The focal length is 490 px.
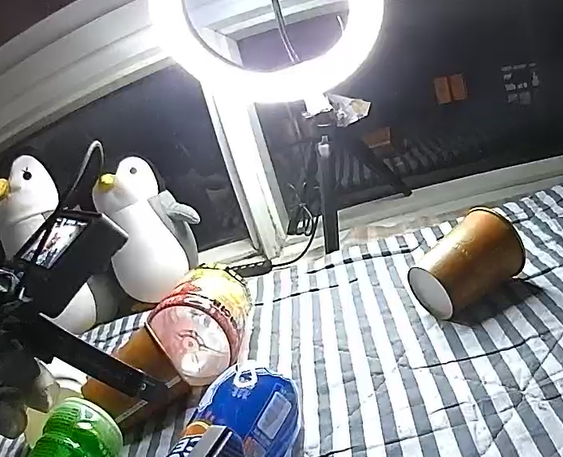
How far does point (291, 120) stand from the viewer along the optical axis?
701 millimetres

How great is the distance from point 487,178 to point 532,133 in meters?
0.112

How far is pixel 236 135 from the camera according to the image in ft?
2.265

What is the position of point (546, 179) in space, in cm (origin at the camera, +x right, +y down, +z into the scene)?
(39.4, -8.4, 66.7)

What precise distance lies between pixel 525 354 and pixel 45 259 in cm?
35.2

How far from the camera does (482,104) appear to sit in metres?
0.692

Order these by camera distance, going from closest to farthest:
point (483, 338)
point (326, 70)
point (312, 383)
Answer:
point (483, 338) → point (312, 383) → point (326, 70)

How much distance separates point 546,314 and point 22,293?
389mm

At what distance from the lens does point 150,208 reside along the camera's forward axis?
0.668 meters

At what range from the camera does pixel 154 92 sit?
72.5 centimetres

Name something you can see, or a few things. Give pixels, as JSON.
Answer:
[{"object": "ring light", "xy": [265, 1]}]

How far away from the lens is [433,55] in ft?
2.217

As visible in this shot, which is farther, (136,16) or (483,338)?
(136,16)

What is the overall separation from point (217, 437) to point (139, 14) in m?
0.657

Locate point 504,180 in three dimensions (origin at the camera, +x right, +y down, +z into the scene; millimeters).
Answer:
(331, -79, 687)

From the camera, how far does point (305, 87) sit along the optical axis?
0.575m

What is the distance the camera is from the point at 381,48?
2.229 feet

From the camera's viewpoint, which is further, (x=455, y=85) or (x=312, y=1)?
(x=455, y=85)
